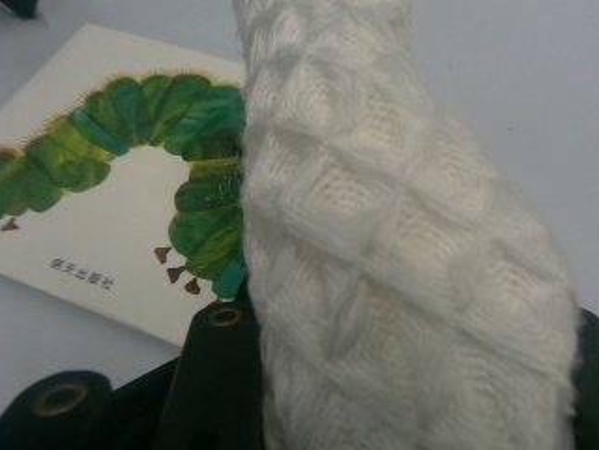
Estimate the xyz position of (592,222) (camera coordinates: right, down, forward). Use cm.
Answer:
(12.4, -0.1, 16.1)

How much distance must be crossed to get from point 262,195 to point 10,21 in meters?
0.26

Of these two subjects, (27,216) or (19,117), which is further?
(19,117)

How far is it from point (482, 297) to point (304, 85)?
1.91 inches

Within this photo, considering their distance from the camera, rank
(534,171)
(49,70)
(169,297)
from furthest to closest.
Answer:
1. (49,70)
2. (534,171)
3. (169,297)

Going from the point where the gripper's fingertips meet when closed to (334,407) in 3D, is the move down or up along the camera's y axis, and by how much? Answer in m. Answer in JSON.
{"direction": "down", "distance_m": 0.022}

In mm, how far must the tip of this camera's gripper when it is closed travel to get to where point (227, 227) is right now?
67

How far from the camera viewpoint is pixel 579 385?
0.187ft

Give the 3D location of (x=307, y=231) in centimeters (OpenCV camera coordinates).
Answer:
(0.2, 0.1, 6.7)

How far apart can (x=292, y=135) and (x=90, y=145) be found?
13.9 centimetres

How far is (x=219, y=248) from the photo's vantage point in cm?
15.6

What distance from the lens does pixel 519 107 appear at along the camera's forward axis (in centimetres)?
19.3

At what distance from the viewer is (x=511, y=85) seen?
7.87 inches

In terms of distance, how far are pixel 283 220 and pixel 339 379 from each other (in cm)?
2.7

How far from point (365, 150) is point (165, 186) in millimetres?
121

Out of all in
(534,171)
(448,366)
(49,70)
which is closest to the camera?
(448,366)

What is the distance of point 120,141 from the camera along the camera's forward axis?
181mm

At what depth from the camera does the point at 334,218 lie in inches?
2.59

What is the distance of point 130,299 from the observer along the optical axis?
0.492 ft

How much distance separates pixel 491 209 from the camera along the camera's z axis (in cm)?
6.4

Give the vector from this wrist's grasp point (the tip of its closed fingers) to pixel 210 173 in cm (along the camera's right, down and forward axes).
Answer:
(-5.5, -2.8, 6.0)

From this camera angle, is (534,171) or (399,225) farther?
(534,171)

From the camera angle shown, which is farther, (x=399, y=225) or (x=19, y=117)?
(x=19, y=117)

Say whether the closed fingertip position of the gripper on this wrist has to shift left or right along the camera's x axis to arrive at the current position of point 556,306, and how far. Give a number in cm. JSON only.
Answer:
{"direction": "right", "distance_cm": 2.2}

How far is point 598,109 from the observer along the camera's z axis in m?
0.19

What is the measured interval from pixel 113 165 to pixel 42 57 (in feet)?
0.35

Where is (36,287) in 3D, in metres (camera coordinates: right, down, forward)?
(-0.094, 0.022, 0.154)
